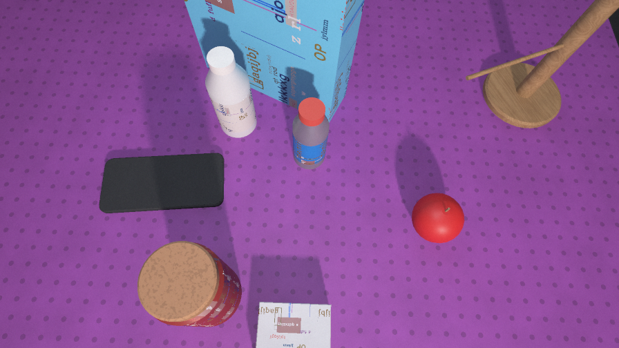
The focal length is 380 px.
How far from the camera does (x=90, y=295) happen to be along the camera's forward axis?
0.446m

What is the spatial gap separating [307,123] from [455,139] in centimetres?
24.5

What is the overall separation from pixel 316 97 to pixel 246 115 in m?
0.096

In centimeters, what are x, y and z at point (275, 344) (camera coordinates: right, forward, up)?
(-3.6, 40.4, -18.4)

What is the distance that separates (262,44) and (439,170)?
0.291m

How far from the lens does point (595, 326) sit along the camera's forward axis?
1.472 ft

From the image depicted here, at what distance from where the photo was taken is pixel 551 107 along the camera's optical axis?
551 millimetres

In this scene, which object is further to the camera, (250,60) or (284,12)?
(250,60)

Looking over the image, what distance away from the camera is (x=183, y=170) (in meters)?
0.503

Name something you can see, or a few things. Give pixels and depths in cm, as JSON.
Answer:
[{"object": "phone", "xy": [162, 183], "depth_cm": 49.5}, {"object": "jar", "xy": [188, 286], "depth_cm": 31.8}, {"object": "bottle", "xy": [230, 93], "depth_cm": 44.0}]

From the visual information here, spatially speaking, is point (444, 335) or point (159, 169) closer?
point (444, 335)

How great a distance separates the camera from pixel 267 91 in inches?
21.72

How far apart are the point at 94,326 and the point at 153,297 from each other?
0.183 meters

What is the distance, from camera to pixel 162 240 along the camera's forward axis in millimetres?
474

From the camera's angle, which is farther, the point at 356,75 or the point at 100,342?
the point at 356,75

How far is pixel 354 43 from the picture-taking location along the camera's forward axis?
45.6cm

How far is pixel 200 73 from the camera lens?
574mm

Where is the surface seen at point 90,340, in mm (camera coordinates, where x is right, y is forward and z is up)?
(-249, 428, -190)
